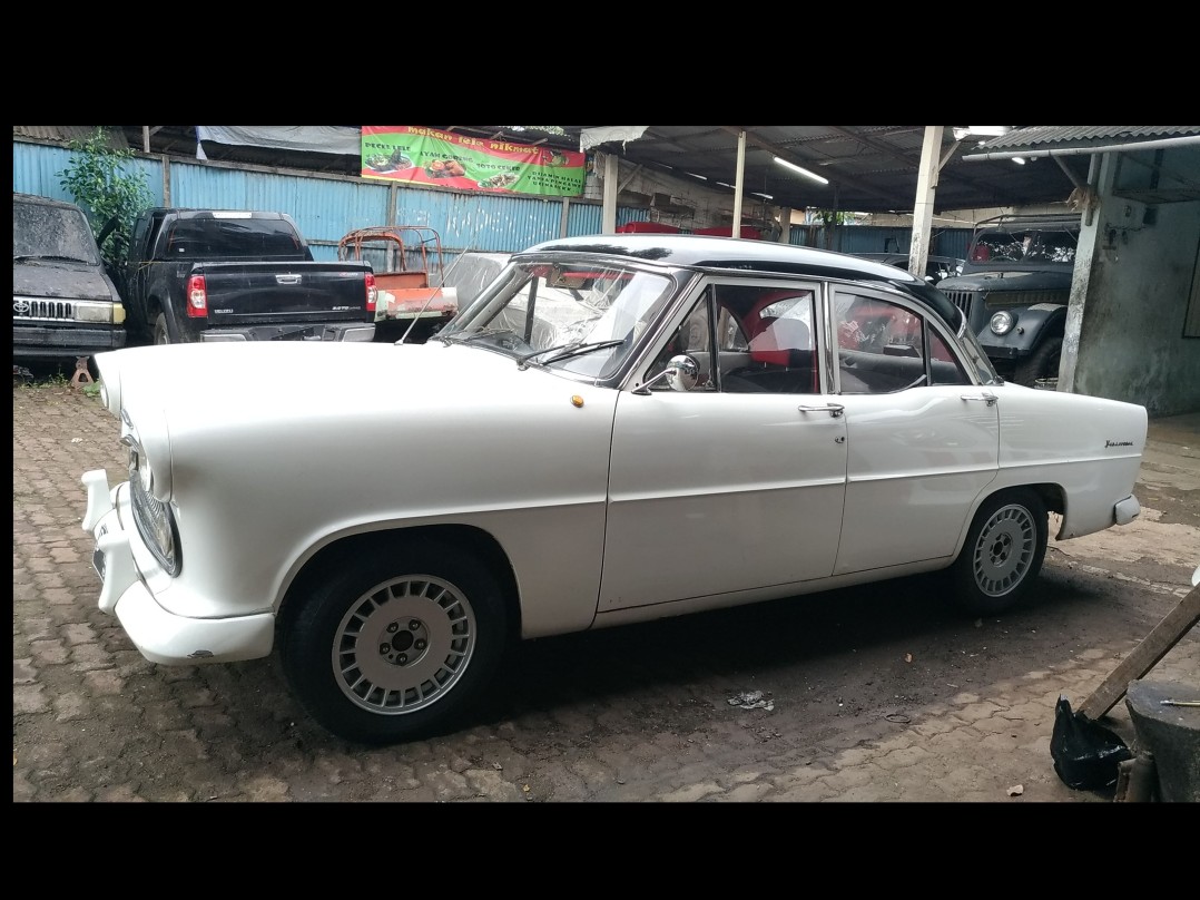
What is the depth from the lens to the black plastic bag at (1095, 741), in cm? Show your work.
Opposite edges: (1055, 708), (1132, 758)
Physical size across the line of sight: about 32.6 cm
Size in pixels = sqrt((1132 - 1055)^2 + (758 - 708)^2) = 92 px
Focal length: about 930 px
Distance from the camera = focal length * physical size / size in pixels = 930 * 32.6 / 92 = 329.5 cm
